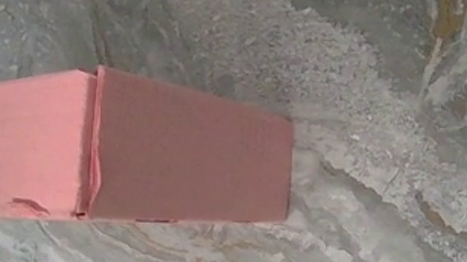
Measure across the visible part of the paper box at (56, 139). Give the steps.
Actual size ≈ 3.9 cm
Edge pixels: (55, 218), (58, 73)
Size in pixels = √((58 − 55)² + (218 − 73)²) = 145 px
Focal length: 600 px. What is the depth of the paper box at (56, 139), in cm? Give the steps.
Depth = focal length × actual size ÷ size in pixels = 600 × 3.9 ÷ 145 = 16.1 cm
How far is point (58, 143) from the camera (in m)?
0.159
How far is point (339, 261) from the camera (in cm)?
22.9
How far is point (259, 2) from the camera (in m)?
0.259
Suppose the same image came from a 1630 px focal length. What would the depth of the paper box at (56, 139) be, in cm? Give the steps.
Depth = focal length × actual size ÷ size in pixels = 1630 × 3.9 ÷ 145 = 43.8 cm
